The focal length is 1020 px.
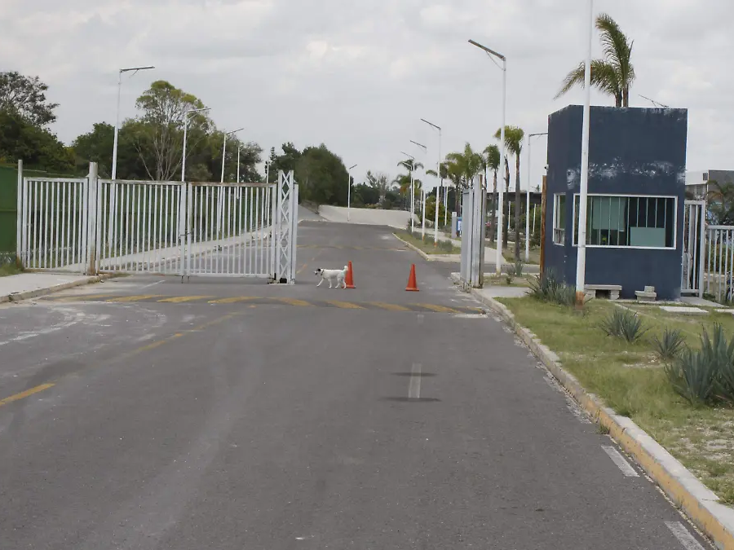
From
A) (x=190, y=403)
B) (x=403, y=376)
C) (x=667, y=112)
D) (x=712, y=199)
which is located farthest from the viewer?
(x=712, y=199)

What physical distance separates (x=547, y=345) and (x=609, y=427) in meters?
5.63

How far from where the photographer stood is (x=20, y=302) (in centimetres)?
2137

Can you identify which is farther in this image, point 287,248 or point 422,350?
point 287,248

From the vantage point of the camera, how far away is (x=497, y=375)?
42.6 feet

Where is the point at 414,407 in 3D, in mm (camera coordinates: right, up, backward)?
(490, -1360, -10474)

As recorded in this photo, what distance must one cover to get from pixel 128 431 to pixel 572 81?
28.3 metres

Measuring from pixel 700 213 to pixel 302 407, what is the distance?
2124 centimetres

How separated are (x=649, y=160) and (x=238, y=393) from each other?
60.1 ft

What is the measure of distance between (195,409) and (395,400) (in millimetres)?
2198

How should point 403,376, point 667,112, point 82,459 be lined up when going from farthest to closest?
point 667,112 > point 403,376 > point 82,459

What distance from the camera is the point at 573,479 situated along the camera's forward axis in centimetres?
767

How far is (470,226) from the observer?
28247 millimetres

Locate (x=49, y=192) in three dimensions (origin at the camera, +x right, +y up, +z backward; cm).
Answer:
(-906, 235, -2869)

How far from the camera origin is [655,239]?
26.8 meters

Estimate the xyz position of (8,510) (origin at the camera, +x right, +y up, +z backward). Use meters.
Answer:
(-2.25, -1.48, -6.32)

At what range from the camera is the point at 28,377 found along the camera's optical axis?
11.4 m

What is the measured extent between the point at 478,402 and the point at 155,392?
3.44m

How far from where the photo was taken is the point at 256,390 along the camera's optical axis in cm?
1105

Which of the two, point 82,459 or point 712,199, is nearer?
point 82,459

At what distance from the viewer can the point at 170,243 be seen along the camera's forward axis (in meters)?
29.6

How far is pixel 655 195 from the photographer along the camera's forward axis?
87.1 ft

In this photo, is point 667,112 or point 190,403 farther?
point 667,112
